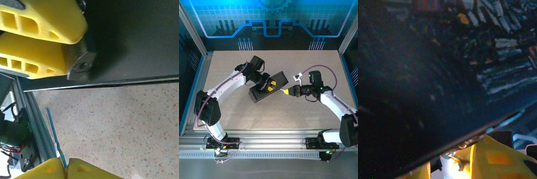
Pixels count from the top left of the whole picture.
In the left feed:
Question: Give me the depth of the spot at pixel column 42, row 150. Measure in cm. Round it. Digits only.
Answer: 46

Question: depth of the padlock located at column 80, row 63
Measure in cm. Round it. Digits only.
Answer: 13

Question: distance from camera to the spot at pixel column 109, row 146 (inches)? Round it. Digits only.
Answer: 13

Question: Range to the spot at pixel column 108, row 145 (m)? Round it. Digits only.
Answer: 0.33

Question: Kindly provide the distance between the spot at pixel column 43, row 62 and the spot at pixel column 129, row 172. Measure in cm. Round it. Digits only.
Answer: 21

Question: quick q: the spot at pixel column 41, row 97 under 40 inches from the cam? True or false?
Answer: true

